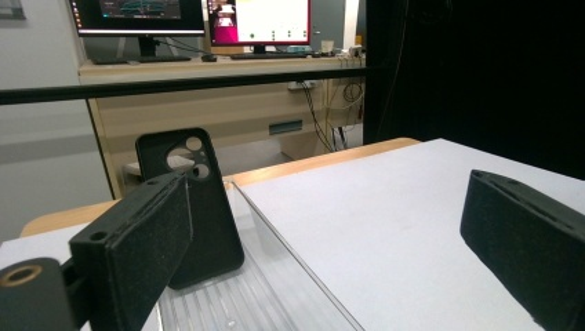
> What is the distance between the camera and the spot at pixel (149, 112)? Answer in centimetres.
Approximately 134.5 cm.
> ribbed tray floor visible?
Yes.
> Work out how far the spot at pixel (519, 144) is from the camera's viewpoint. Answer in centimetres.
Approximately 124.2 cm.
